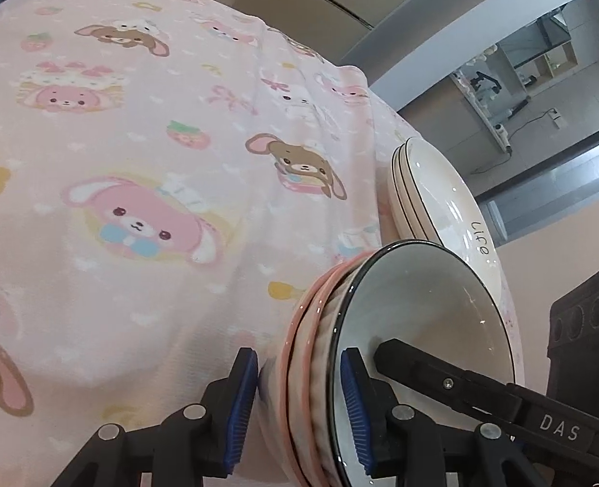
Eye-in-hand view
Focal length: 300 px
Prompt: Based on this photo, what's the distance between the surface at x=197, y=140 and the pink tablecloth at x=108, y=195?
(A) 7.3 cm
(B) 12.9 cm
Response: A

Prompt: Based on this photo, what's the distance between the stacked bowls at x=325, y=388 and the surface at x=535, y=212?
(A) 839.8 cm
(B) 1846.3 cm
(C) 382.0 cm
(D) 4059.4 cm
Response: C

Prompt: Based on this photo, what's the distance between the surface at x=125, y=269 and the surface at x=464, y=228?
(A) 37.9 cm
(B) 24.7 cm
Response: A

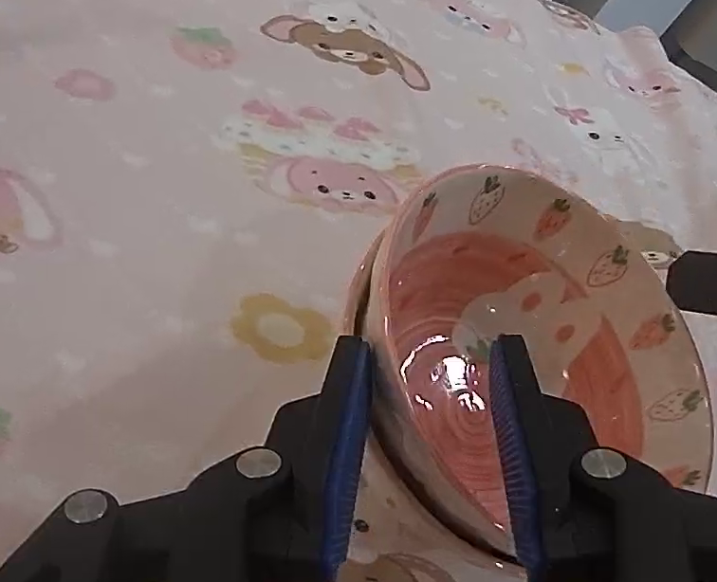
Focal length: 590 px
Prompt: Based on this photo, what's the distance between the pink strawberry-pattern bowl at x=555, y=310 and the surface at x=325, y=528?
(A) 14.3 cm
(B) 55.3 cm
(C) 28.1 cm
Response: A

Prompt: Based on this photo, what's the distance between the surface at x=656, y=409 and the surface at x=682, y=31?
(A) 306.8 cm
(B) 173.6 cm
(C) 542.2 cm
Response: B

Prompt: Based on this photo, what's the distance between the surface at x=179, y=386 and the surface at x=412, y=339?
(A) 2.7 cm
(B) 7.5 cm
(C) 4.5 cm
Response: B

